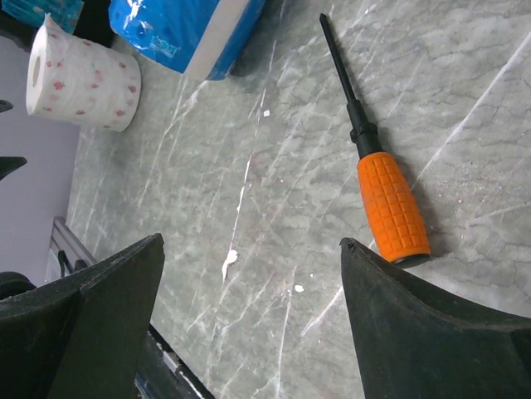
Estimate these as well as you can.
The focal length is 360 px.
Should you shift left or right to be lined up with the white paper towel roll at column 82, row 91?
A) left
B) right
A

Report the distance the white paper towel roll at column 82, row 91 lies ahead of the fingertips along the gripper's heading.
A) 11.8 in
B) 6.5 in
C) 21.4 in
A

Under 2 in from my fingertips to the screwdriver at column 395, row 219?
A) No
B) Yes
A

